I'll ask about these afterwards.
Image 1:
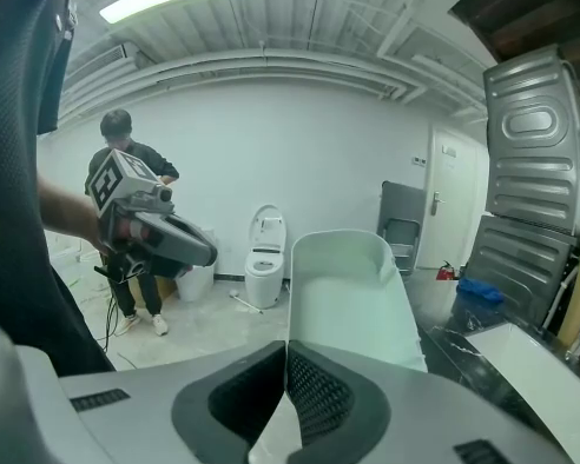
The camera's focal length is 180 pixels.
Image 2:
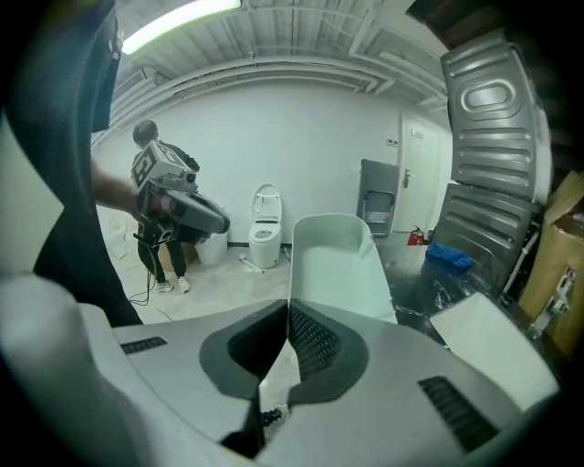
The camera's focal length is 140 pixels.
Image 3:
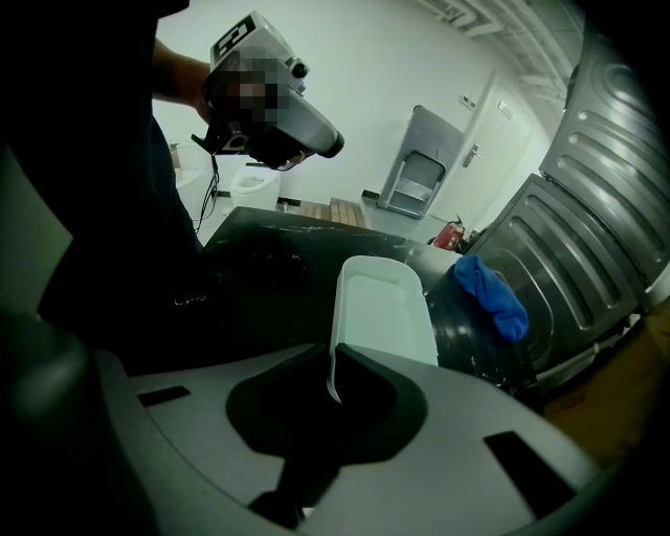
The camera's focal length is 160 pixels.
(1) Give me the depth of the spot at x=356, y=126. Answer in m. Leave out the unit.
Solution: 1.21
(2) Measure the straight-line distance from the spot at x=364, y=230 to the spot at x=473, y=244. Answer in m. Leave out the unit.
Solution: 0.62
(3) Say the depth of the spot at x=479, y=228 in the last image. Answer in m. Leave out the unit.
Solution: 2.14
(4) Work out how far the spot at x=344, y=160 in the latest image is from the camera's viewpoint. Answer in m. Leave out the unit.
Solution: 1.47
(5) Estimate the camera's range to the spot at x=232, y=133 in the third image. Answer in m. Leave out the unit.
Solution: 0.12
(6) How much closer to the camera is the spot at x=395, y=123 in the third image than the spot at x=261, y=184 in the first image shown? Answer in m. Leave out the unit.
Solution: 0.83
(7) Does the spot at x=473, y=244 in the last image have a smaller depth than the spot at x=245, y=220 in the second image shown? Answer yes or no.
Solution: Yes.
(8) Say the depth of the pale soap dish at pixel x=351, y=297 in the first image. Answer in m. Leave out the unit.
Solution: 0.14
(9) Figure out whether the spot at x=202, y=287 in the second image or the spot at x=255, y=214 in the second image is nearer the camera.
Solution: spot at x=202, y=287 in the second image
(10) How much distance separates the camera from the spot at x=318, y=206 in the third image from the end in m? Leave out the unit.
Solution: 2.07
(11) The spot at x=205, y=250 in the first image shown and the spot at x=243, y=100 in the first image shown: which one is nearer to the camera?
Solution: spot at x=205, y=250 in the first image shown
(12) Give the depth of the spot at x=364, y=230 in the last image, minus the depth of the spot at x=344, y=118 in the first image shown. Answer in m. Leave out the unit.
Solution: -1.69
